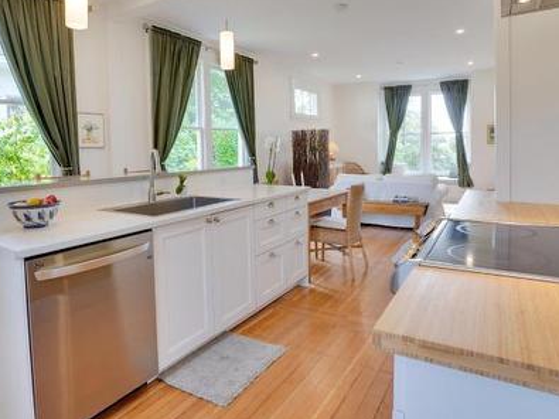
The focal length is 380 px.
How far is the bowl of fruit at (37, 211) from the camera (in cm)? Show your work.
Opposite edges: (9, 209), (60, 200)
Physical span ≈ 24.3 cm
Span in pixels = √((60 - 9)² + (209 - 200)²) = 52 px
Depth = focal length · physical span / span in pixels = 380 · 24.3 / 52 = 177.6 cm
